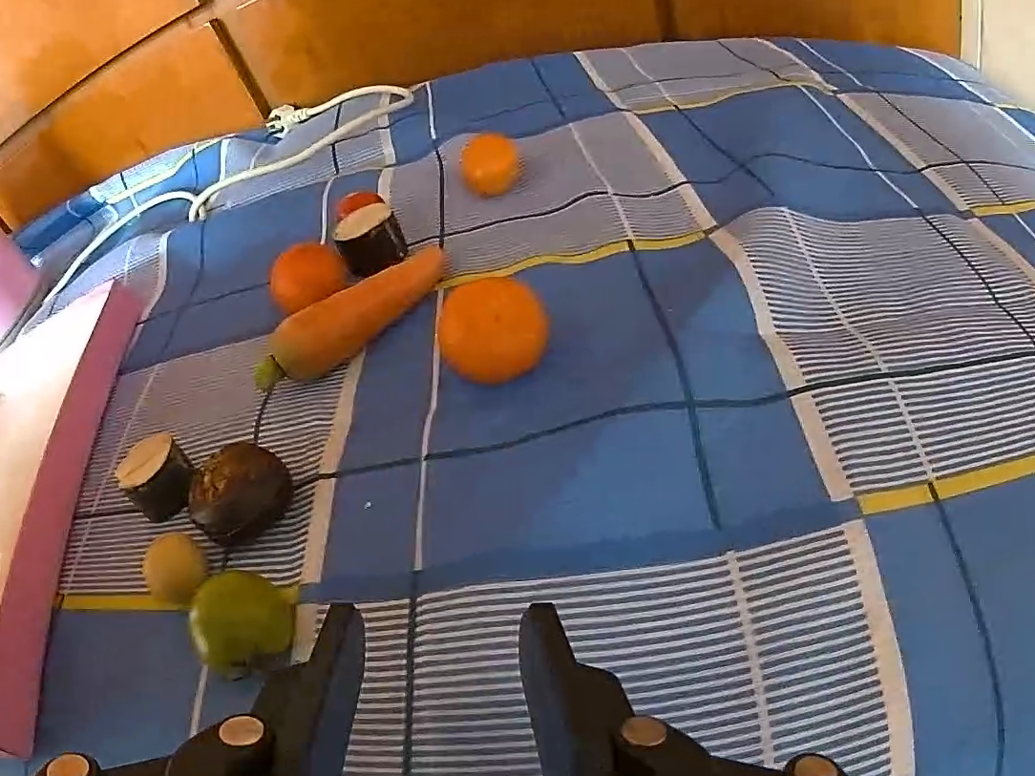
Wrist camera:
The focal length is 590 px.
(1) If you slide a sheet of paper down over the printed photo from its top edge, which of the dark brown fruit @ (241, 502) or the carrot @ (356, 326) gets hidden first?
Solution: the carrot
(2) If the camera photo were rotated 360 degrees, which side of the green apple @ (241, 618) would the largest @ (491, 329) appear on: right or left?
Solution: right
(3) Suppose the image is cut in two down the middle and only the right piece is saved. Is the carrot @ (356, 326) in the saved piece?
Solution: no
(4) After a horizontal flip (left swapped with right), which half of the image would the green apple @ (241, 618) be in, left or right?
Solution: right
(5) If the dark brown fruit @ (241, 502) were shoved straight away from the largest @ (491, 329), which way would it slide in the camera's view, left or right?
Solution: left
